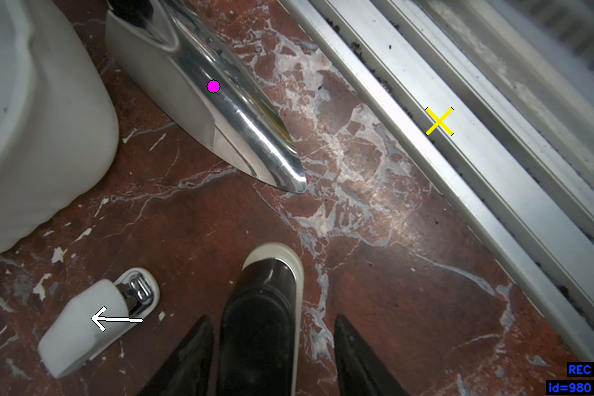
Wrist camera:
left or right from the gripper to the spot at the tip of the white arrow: left
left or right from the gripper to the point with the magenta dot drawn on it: left
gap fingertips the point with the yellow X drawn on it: 5.8 inches
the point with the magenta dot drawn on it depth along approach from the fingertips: 3.6 inches
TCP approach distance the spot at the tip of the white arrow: 0.5 inches
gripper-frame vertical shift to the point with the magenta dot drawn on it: 3.3 inches up
